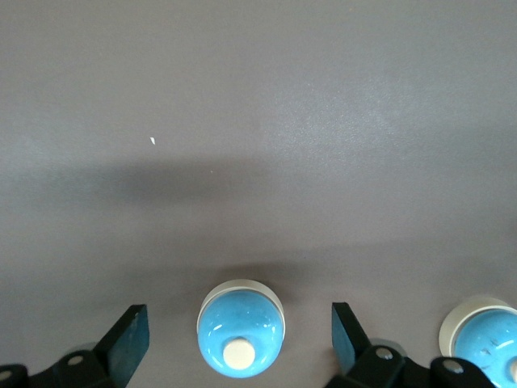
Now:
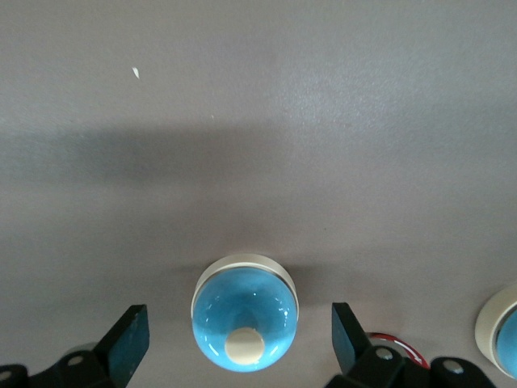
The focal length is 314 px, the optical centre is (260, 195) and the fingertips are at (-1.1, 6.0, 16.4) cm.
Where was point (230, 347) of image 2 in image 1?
[228, 356]
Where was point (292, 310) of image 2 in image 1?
[279, 326]
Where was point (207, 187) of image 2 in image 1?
[206, 211]
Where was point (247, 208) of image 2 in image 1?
[243, 232]
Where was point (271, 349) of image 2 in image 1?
[261, 358]
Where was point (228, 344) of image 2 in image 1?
[226, 353]
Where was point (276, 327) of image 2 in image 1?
[265, 340]
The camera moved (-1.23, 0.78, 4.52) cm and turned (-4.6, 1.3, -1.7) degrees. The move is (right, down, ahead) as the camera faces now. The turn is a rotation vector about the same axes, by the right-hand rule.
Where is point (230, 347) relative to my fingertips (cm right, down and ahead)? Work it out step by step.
Same point in image 1: (228, 356)
Lens distortion: small
Corrected for the turn = (228, 356) rotated by (4.6, -1.3, 1.7) degrees = (218, 325)
Shift in y = 325 - 347 = -22 px
Pixels from centre = 325 - 195 = 130 px
Depth = (focal length * move down - pixels from centre * move ahead) / shift = (314 * 0.78 - 130 * 4.52) / (-22) = (244.92 - 587.6) / (-22) = -342.68 / (-22) = 15.6 cm
Right of the camera = (x - centre x) * depth / focal length = (230 - 260) * 15.6 / 314 = -1.5 cm
Down from the camera = (y - centre y) * depth / focal length = (347 - 195) * 15.6 / 314 = 7.6 cm
From the fingertips = (right, down, depth) - fingertips = (-1.5, 7.6, 15.6) - (-1.1, 6.0, 16.4) = (-0.4, 1.6, -0.8) cm
Between the fingers? maybe
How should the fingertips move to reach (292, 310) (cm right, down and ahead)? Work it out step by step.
Same point in image 1: (279, 326)
Lens distortion: small
Corrected for the turn = (279, 326) rotated by (4.6, -1.3, 1.7) degrees = (268, 298)
Shift in x = 268 - 292 = -24 px
Pixels from centre = 268 - 260 = 8 px
Depth = (focal length * move right - pixels from centre * move ahead) / shift = (314 * (-1.23) - 8 * 4.52) / (-24) = (-386.22 - 36.16) / (-24) = -422.38 / (-24) = 17.6 cm
Right of the camera = (x - centre x) * depth / focal length = (292 - 260) * 17.6 / 314 = 1.8 cm
Down from the camera = (y - centre y) * depth / focal length = (310 - 195) * 17.6 / 314 = 6.4 cm
From the fingertips = (right, down, depth) - fingertips = (1.8, 6.4, 17.6) - (-1.1, 6.0, 16.4) = (2.9, 0.4, 1.2) cm
Between the fingers? maybe
